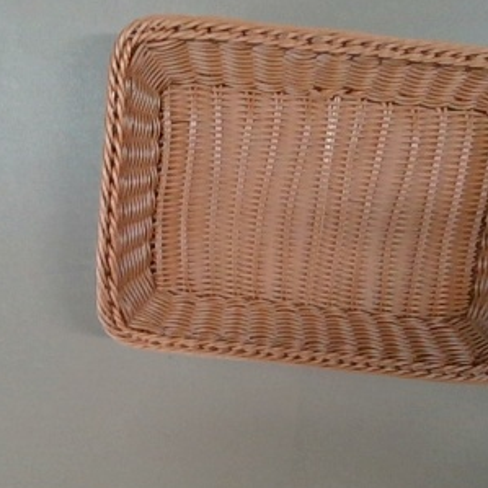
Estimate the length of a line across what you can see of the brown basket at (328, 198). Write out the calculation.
Physical size ≈ 24.4 cm
Opposite edges: (320, 365), (355, 34)
Apparent size = √((355 - 320)² + (365 - 34)²) = 333 px
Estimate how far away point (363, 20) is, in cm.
49.6
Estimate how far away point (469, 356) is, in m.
0.507
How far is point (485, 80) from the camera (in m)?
0.463
